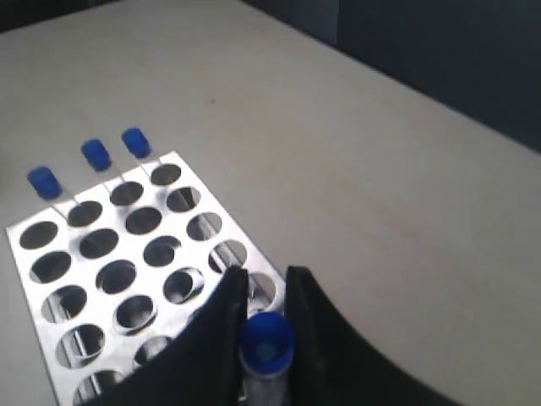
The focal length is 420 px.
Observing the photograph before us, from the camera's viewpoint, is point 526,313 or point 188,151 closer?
point 526,313

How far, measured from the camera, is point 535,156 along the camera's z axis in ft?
1.275

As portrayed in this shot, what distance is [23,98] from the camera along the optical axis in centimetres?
52.9

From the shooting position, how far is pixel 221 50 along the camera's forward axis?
1.972 feet

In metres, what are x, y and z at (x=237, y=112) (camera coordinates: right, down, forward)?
(-0.037, -0.083, 0.476)

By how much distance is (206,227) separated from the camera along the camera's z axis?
0.242 metres

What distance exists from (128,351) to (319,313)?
0.132 m

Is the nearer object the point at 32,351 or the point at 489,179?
the point at 32,351

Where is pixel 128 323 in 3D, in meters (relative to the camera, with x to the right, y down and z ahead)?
(-0.067, 0.067, 0.202)

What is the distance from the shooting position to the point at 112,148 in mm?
437

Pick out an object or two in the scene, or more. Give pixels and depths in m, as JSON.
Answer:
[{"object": "rack plate", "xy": [129, 247], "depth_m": 0.231}]

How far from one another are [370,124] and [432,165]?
0.083 m

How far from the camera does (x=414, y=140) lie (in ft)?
1.366

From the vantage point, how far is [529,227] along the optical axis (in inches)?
12.90

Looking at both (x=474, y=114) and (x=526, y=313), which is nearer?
(x=526, y=313)

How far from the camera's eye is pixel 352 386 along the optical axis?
64mm

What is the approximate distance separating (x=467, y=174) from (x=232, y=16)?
1.598 feet

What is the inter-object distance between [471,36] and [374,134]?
0.421m
